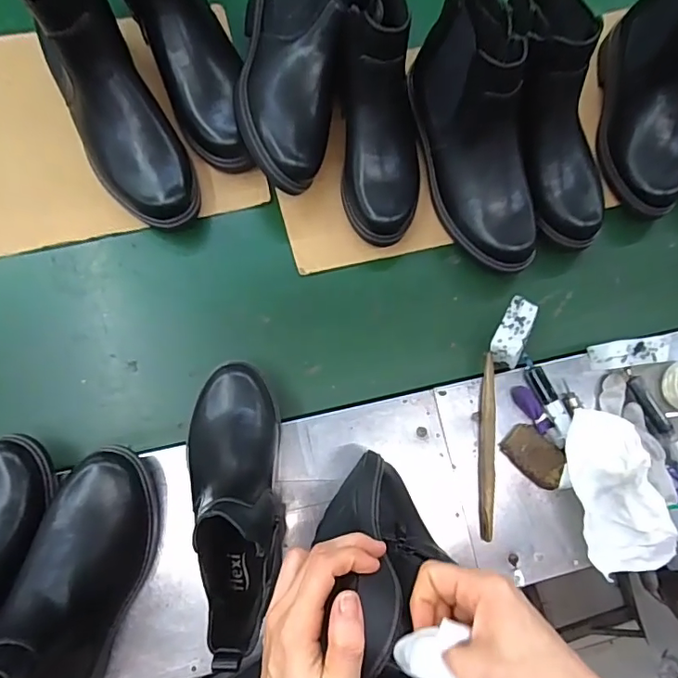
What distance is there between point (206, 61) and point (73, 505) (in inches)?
18.63

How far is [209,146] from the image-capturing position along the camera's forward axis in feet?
2.022

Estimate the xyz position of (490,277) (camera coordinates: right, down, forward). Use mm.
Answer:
(187, -72, 641)

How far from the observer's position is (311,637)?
0.283m

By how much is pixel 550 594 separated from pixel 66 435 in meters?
1.250

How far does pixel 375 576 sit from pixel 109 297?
1.460ft

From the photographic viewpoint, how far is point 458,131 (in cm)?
59.0

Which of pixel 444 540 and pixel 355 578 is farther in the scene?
pixel 444 540

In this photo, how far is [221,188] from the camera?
635mm

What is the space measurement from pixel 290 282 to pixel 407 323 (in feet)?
0.468

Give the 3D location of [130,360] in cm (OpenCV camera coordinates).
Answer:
(-22.8, 2.7, 58.8)

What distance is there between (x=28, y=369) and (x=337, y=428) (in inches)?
13.50

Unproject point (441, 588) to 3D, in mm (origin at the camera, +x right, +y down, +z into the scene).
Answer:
(63, 154, 301)

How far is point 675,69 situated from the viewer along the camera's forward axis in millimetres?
598

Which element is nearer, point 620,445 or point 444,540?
point 620,445

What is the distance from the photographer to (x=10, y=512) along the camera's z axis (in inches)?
18.32

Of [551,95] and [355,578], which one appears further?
[551,95]

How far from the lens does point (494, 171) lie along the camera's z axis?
60.0cm

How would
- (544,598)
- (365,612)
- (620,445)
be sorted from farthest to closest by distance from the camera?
(544,598) > (620,445) > (365,612)

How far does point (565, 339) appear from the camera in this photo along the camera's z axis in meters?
0.603

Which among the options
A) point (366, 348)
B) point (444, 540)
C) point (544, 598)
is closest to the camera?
point (444, 540)

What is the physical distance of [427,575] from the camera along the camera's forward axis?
0.307 m

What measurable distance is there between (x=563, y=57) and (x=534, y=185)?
124mm
